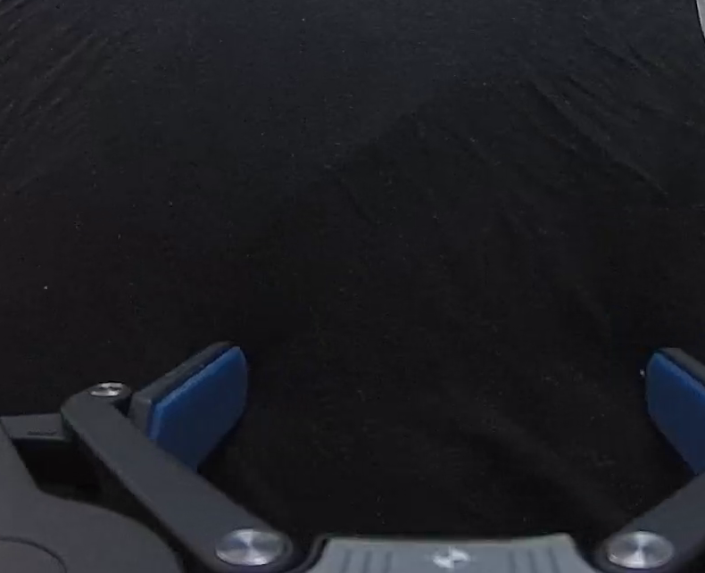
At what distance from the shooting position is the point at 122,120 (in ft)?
0.631

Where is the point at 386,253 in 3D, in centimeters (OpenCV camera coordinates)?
(0.8, -0.8, 16.1)

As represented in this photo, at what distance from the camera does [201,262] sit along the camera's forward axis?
164 mm

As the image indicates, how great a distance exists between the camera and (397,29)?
203mm

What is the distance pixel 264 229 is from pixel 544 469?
89 millimetres

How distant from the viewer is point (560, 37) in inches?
7.73

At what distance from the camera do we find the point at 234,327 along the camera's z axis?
15.5 cm

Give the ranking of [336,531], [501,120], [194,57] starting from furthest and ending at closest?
1. [194,57]
2. [501,120]
3. [336,531]

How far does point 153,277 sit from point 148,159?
40 mm

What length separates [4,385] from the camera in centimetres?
15.0

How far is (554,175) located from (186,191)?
3.91 inches

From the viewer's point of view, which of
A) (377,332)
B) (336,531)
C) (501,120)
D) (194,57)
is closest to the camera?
(336,531)

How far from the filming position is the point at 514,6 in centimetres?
20.6

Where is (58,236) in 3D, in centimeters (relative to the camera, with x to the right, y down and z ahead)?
(-8.2, -1.2, 17.1)

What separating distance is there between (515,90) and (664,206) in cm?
5.7

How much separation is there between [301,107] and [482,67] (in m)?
0.056

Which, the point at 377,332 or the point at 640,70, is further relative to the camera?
the point at 640,70

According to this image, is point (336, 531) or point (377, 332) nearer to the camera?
point (336, 531)

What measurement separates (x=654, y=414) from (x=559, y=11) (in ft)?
0.467

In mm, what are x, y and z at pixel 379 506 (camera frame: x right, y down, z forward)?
(5, 45, 131)

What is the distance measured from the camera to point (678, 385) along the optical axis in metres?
0.120

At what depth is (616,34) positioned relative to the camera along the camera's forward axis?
0.640 ft

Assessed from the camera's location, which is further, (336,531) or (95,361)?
(95,361)
